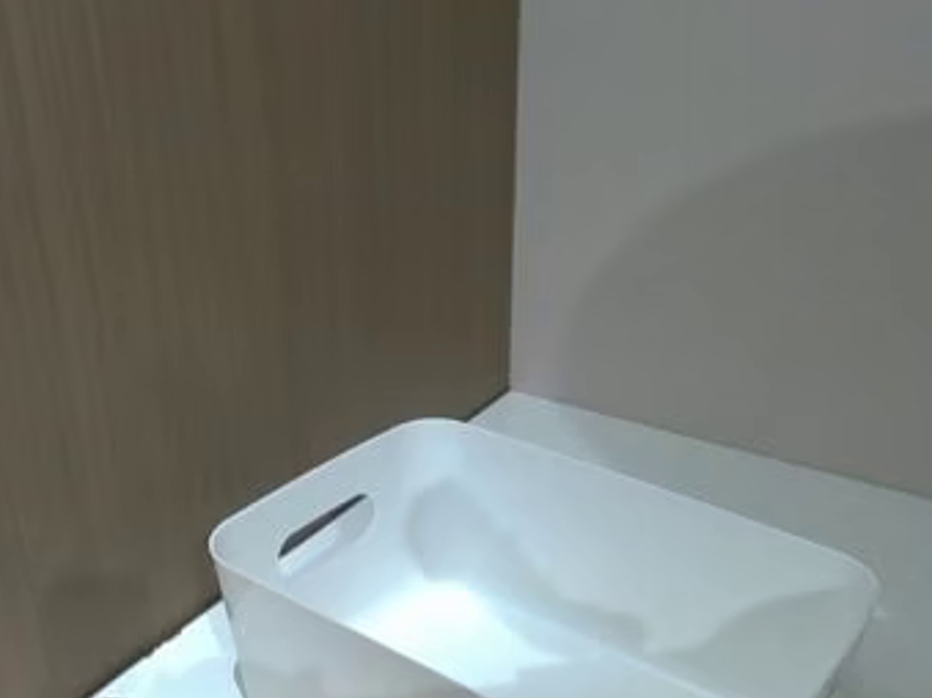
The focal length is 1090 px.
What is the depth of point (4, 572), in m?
0.549
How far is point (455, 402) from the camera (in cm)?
90.8
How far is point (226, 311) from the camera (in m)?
0.640
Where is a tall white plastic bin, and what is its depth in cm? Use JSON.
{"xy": [457, 575], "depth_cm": 70.4}
